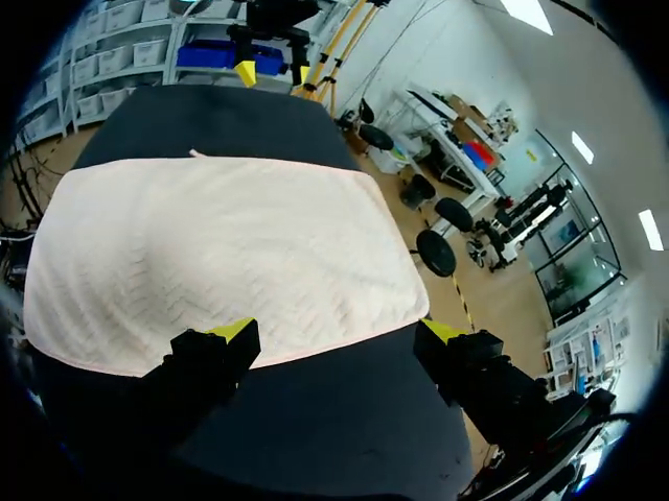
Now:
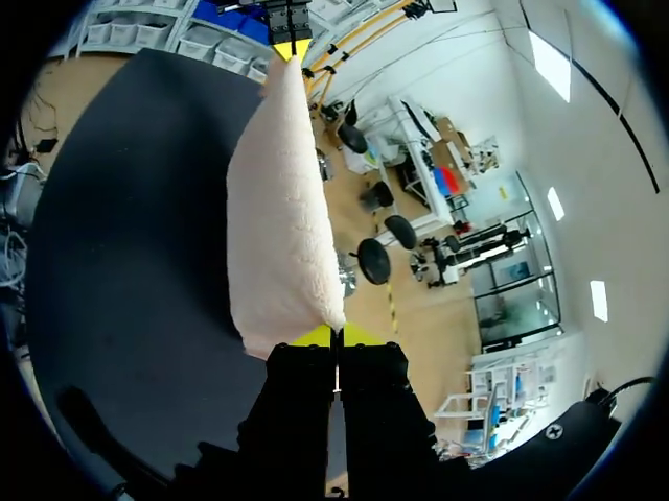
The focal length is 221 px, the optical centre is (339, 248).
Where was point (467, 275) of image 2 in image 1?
[524, 248]
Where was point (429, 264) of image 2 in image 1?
[486, 247]
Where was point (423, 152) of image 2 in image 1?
[447, 133]
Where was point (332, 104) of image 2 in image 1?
[344, 115]
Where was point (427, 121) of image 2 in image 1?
[438, 102]
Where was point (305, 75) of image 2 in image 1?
[308, 90]
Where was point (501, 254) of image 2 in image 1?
[551, 215]
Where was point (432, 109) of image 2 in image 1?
[438, 89]
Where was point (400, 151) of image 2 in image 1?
[424, 142]
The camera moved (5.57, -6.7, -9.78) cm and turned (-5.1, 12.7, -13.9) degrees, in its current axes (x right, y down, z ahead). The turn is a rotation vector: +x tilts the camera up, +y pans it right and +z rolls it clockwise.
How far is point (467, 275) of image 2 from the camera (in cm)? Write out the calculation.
Same point in image 1: (524, 248)
Lens distortion: too large to triangulate
Depth ≈ 424.6 cm
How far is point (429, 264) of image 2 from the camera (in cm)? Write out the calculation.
Same point in image 1: (486, 247)
Lens distortion: too large to triangulate
Depth ≈ 268.0 cm
